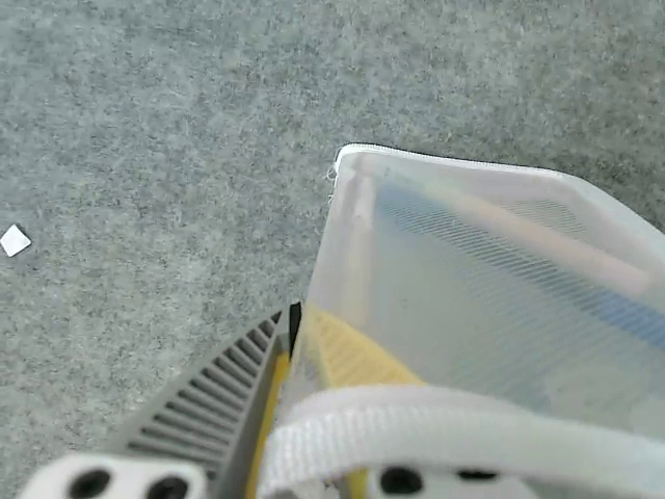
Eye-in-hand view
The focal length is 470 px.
Depth reading at the spot at (69, 329)? Answer in a sentence.
In this image, the depth of the spot at (69, 329) is roughly 261 millimeters.
Depth reading at the spot at (215, 153)? Answer in a sentence.
In this image, the depth of the spot at (215, 153) is roughly 251 millimeters.
Depth reading at the spot at (617, 213)? Answer in a sentence.
In this image, the depth of the spot at (617, 213) is roughly 196 millimeters.
Depth reading at the spot at (574, 105)? Answer in a sentence.
In this image, the depth of the spot at (574, 105) is roughly 259 millimeters.
Depth reading at the spot at (34, 175)? Answer in a sentence.
In this image, the depth of the spot at (34, 175) is roughly 247 millimeters.
Depth reading at the spot at (287, 49)? Answer in a sentence.
In this image, the depth of the spot at (287, 49) is roughly 244 millimeters.
